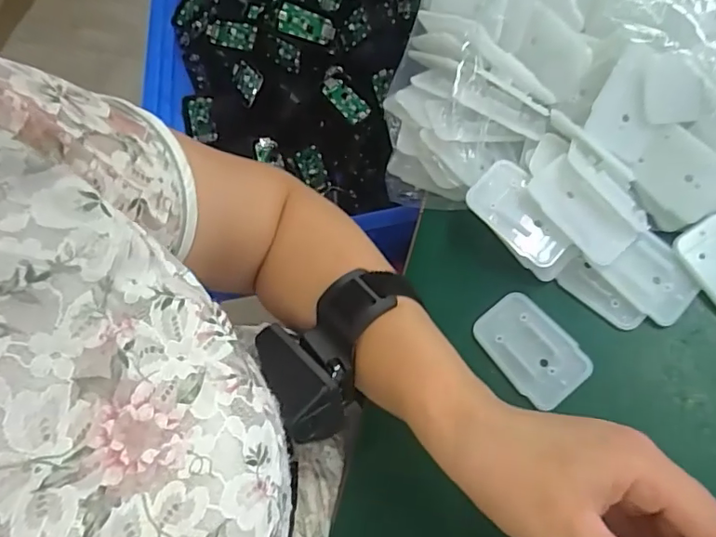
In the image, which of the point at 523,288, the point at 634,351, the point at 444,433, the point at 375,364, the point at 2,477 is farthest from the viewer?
the point at 523,288

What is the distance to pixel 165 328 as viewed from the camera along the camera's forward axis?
20.7cm

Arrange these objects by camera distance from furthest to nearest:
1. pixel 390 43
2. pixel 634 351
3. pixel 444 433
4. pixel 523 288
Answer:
1. pixel 390 43
2. pixel 523 288
3. pixel 634 351
4. pixel 444 433

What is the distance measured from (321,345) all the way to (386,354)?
0.045 meters

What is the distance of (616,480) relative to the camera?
0.197 m

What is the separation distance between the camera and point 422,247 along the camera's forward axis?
383 millimetres

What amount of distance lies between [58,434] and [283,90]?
558mm

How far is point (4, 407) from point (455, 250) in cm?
27.2

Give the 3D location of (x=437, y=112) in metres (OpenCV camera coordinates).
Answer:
(0.056, -0.109, 0.365)

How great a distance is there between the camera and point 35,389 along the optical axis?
6.65 inches

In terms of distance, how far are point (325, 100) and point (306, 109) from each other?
0.026 metres

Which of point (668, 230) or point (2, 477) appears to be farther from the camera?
point (668, 230)

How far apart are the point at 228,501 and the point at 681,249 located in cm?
28.6

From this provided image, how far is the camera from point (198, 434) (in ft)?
0.663

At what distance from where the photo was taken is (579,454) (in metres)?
0.201

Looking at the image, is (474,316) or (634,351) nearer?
(634,351)

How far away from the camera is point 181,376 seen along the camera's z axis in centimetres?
20.6

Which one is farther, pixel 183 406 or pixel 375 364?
pixel 375 364

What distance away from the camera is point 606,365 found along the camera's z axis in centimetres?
31.1

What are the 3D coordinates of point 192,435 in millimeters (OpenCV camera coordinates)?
(-59, 60, 202)

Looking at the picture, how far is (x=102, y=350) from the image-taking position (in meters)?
0.184

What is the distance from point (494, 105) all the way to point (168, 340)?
25.0 centimetres

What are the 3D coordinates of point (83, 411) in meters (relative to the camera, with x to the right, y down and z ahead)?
(-0.085, 0.045, 0.179)
